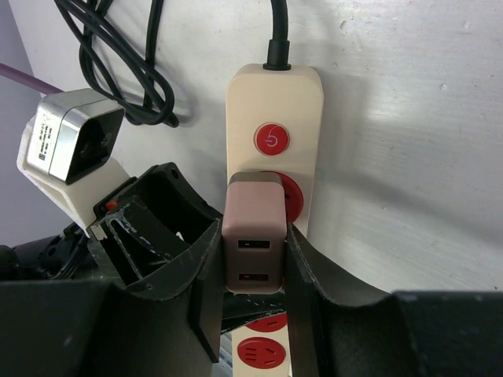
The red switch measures 1.6 cm across.
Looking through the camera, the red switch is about 14.7 cm away.
